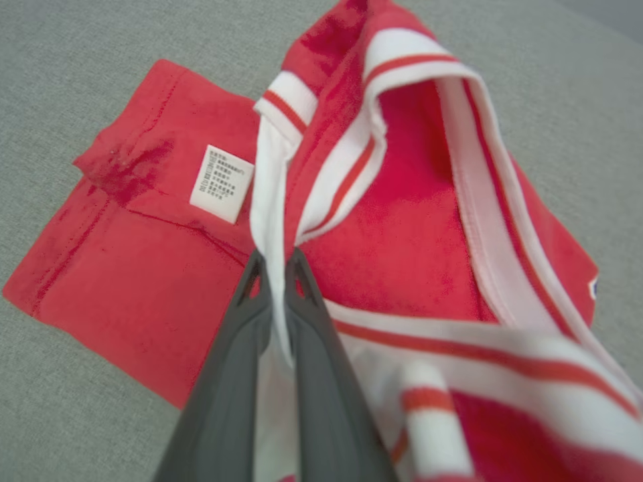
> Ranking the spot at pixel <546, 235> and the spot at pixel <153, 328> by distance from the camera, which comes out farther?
the spot at pixel <546, 235>
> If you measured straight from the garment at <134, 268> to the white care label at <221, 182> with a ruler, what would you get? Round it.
6 cm
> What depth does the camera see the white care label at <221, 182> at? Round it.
16 cm
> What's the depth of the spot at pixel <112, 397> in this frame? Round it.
15 cm
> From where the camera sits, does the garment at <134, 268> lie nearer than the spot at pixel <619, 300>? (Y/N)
Y
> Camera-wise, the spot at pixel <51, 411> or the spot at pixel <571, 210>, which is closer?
the spot at pixel <51, 411>
